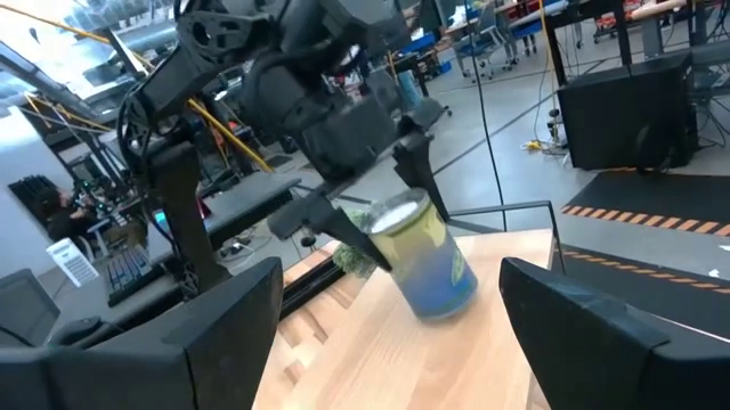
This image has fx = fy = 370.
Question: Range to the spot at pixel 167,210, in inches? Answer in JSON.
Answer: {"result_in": 19.8}

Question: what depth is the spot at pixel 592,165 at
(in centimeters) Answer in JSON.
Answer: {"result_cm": 231.8}

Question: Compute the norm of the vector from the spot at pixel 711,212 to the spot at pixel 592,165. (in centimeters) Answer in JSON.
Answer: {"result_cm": 74.7}

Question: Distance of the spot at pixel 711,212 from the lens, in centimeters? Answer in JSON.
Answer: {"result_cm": 163.7}

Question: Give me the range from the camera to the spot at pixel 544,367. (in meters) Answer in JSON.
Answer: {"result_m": 0.086}

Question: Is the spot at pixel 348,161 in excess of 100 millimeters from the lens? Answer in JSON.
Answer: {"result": true}

